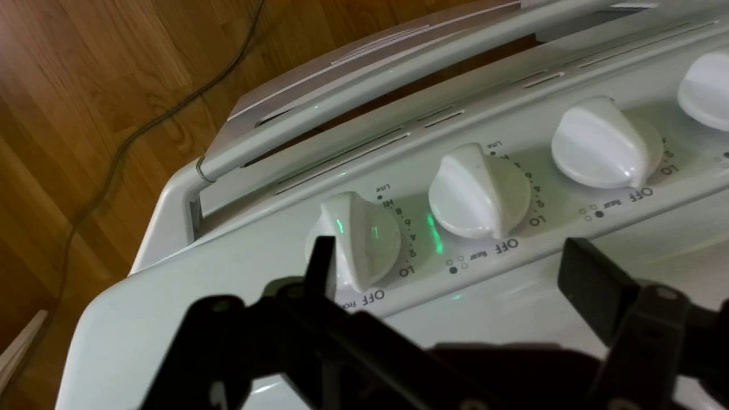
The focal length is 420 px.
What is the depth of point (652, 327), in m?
0.093
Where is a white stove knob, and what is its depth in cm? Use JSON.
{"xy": [479, 194], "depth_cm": 19.6}
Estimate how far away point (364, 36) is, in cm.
100.1
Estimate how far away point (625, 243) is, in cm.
19.5
